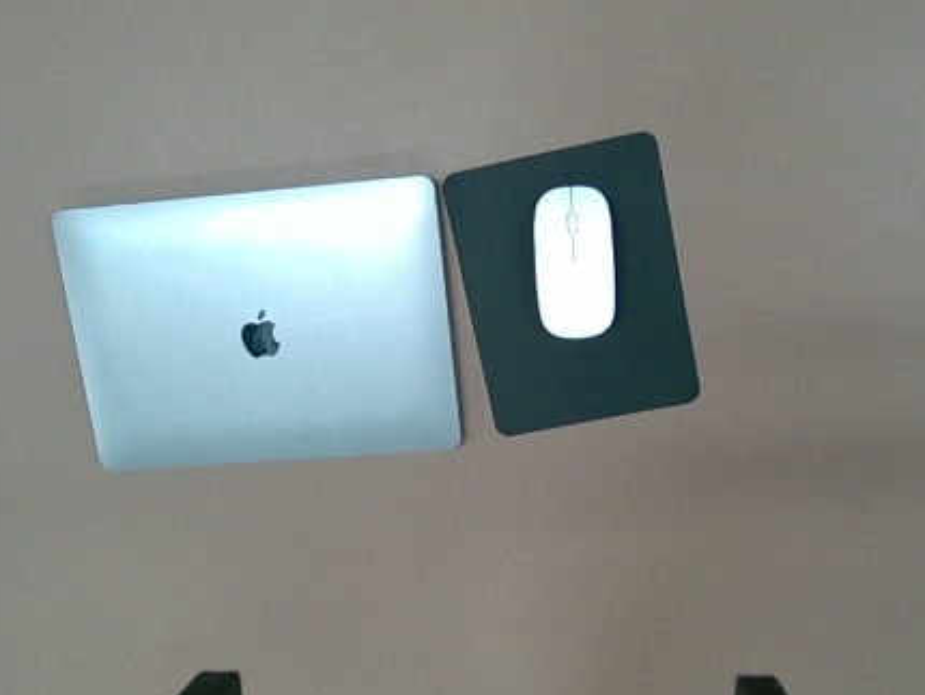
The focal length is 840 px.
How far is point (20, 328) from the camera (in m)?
0.673
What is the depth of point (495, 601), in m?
0.701
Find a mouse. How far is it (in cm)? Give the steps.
Position in the image: (577, 265)
Opposite edges: (575, 186), (575, 338)
Apparent size = 338 - 186 = 152 px
Actual size: about 11.3 cm
Distance = focal length * actual size / apparent size = 840 * 11.3 / 152 = 62.4 cm
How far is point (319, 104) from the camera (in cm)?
62.4
